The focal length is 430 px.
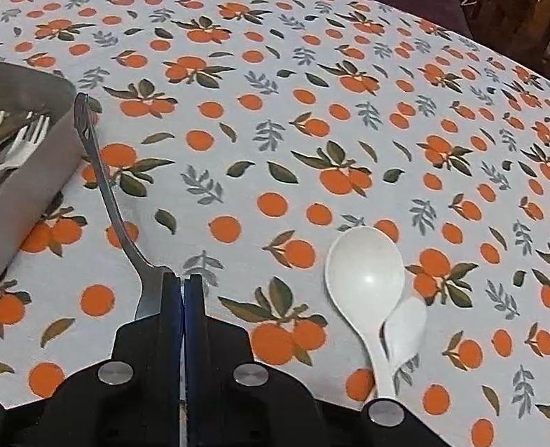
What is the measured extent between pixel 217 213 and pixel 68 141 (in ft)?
0.372

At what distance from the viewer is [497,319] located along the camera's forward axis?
0.954ft

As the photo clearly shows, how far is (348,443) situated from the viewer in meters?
0.075

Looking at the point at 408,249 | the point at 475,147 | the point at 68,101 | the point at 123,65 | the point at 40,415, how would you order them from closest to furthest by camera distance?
the point at 40,415 → the point at 68,101 → the point at 408,249 → the point at 123,65 → the point at 475,147

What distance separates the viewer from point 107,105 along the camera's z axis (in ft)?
1.084

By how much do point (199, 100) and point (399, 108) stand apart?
0.200 meters

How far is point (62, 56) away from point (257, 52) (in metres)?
0.198

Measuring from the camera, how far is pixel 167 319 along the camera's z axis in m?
0.101

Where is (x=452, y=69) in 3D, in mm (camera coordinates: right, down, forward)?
(235, -184, 493)

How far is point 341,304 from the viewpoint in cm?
26.0

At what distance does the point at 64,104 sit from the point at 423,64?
40.8 cm

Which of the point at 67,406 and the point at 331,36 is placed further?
the point at 331,36

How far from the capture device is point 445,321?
11.09 inches

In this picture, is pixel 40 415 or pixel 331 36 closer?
pixel 40 415

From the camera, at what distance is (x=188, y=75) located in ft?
1.229

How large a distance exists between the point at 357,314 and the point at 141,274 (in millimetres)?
132

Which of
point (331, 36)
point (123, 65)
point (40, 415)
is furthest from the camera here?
point (331, 36)

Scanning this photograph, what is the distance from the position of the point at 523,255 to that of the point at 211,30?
0.384 metres

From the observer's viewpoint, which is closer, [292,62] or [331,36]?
[292,62]

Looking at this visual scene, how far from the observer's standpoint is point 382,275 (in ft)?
0.887

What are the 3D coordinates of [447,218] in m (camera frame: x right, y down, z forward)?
(0.143, -0.001, 0.337)

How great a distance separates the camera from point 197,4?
0.461 metres

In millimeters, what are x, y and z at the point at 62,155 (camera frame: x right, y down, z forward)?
(-140, -44, 258)
